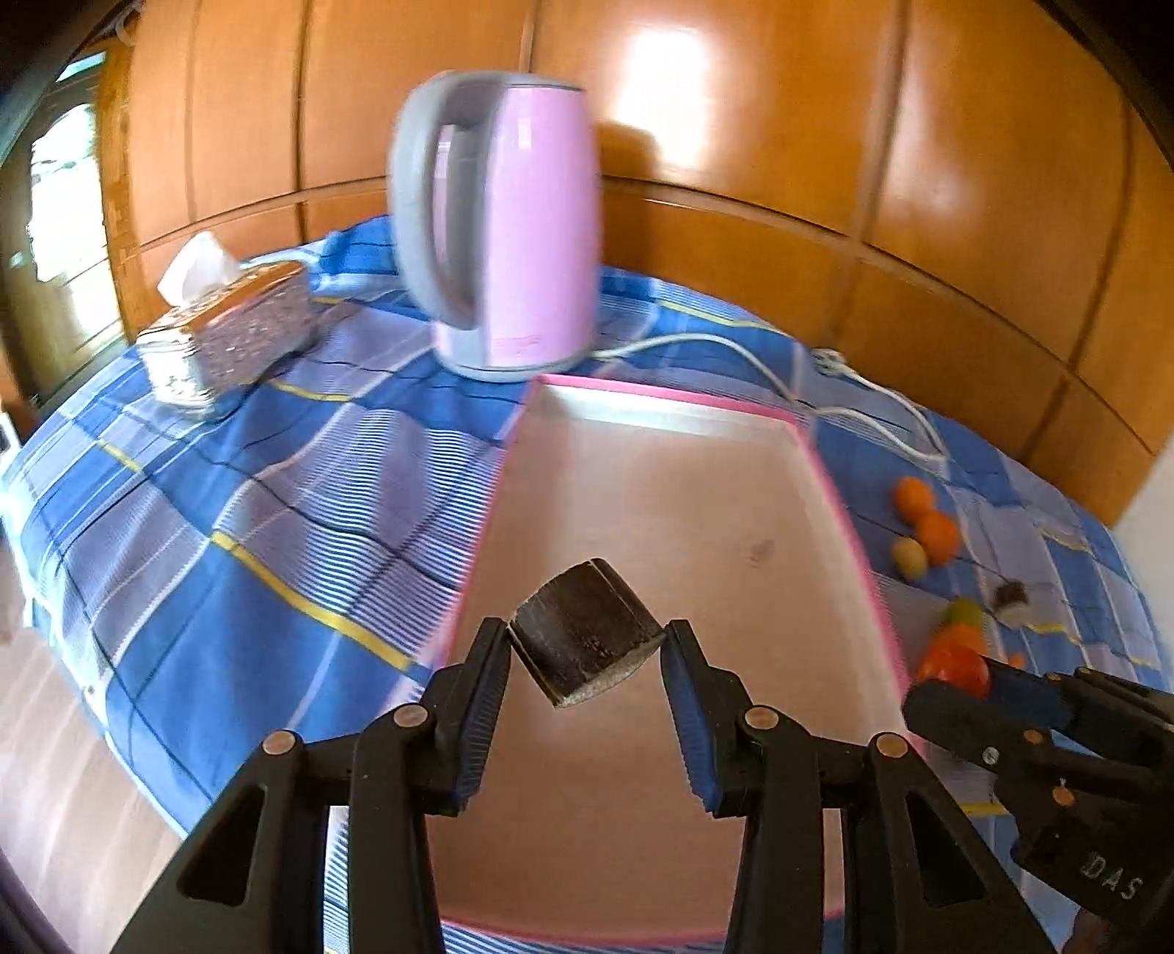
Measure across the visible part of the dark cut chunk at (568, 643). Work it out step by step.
True size: about 3.2 cm
Edge pixels: (529, 673), (634, 594)
Size in pixels = sqrt((634 - 529)^2 + (673 - 594)^2) = 131 px
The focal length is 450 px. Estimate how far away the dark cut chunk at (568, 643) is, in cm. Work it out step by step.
Distance = focal length * true size / size in pixels = 450 * 3.2 / 131 = 11.0 cm
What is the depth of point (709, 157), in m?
0.355
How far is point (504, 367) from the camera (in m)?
0.330
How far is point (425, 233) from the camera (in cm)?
21.5
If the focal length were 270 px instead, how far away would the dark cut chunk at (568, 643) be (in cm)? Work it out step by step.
Distance = focal length * true size / size in pixels = 270 * 3.2 / 131 = 6.6 cm
